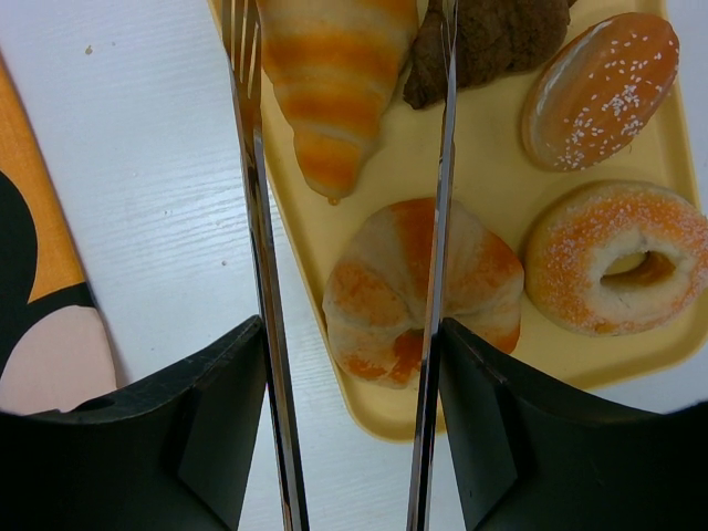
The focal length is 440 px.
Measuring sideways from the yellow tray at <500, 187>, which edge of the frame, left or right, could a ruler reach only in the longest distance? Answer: Left.
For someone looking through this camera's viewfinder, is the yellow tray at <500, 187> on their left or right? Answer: Right.
